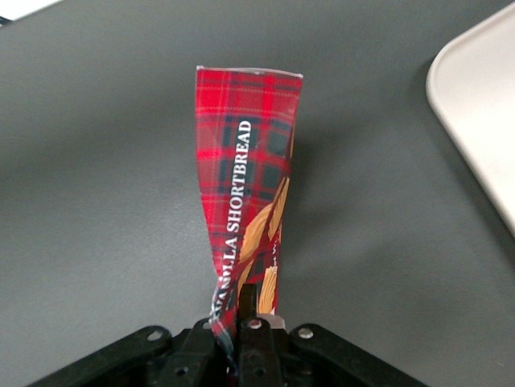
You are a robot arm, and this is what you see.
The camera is twenty-four centimetres above the work surface.
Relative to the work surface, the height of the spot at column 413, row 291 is zero centimetres.
